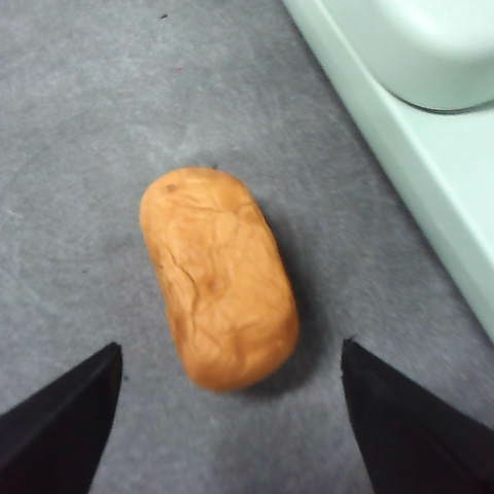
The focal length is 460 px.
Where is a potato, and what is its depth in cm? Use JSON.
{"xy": [230, 304], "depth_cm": 15.9}
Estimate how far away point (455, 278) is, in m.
0.179
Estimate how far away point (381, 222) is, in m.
0.221
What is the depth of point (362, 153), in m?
0.237
